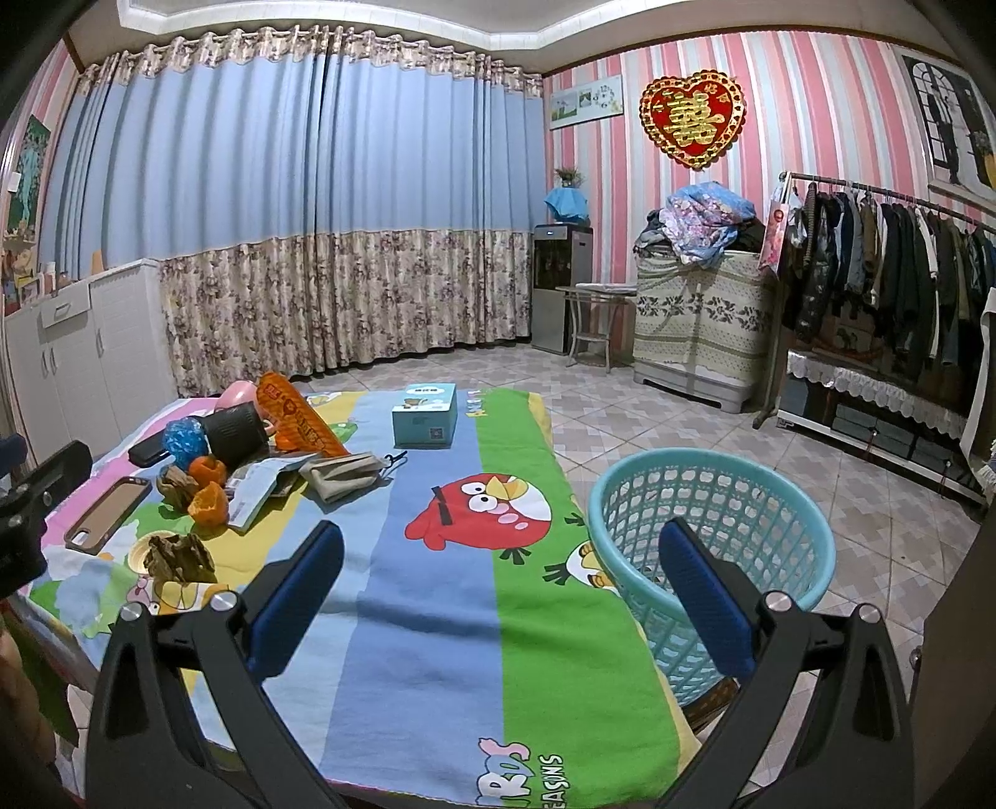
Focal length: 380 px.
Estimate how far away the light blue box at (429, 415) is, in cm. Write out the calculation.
Physical size ≈ 7.8 cm
Opposite edges: (392, 415), (456, 415)
Size in pixels = 456 - 392 = 64 px
Depth = focal length · physical size / size in pixels = 380 · 7.8 / 64 = 46.3 cm
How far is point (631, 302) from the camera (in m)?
2.527
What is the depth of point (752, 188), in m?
1.689
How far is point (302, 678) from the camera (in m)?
0.160
